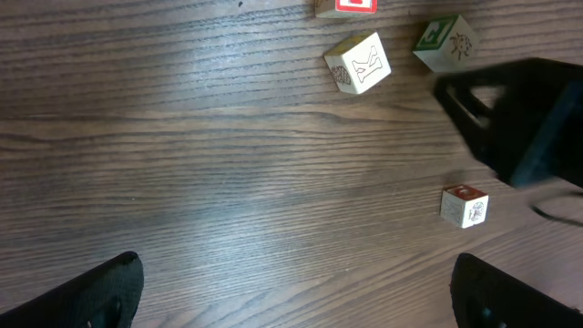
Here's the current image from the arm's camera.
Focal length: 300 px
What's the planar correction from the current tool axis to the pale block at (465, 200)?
16.5 centimeters to the right and 8.2 centimeters down
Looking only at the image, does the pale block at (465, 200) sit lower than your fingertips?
no
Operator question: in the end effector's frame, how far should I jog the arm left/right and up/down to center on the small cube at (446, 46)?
11.4 centimeters to the right and 5.5 centimeters up
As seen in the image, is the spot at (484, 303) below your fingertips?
yes
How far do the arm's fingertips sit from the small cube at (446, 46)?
20.6 centimeters
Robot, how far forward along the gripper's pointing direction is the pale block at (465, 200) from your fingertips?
16.6 centimeters
